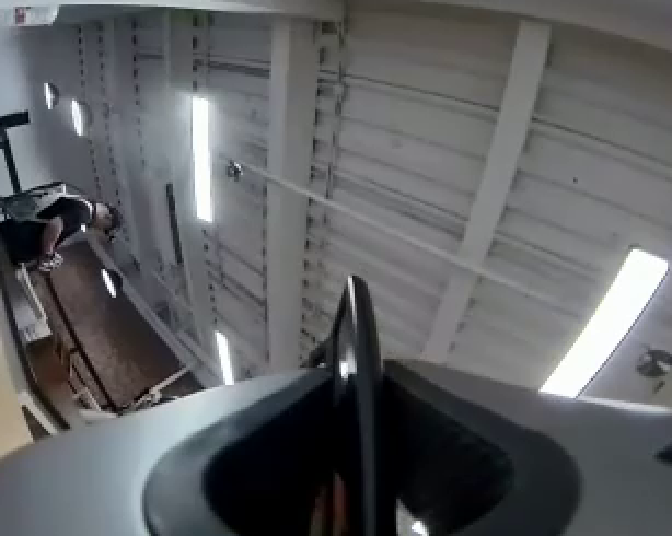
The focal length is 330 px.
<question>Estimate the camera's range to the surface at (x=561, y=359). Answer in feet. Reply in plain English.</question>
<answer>Roughly 5.1ft from the viewpoint.</answer>
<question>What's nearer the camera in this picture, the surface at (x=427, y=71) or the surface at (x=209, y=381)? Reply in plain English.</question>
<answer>It's the surface at (x=427, y=71).</answer>
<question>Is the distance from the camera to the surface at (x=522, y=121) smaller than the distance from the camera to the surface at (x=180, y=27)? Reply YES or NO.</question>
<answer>YES</answer>
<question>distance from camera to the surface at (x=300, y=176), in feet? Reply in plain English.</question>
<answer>Somewhere near 8.9ft.</answer>
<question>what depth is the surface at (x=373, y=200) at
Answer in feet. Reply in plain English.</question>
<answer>Close to 8.3ft.</answer>
